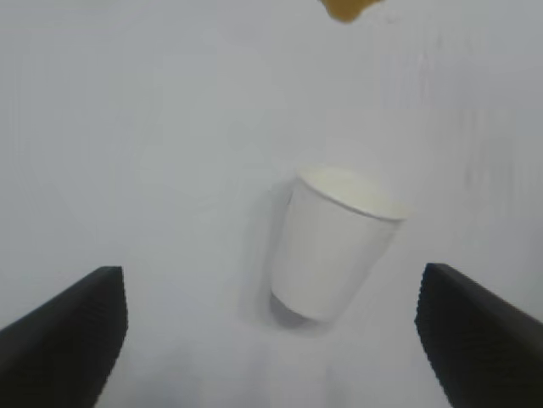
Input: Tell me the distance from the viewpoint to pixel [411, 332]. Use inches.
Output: 13.5in or so.
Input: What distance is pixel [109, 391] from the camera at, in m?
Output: 0.408m, roughly.
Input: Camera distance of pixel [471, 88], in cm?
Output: Maybe 31.2cm.
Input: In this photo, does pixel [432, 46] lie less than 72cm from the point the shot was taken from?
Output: Yes
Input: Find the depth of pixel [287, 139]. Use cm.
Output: Approximately 33.1cm.
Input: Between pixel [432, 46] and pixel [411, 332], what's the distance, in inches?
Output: My estimate is 8.5in.
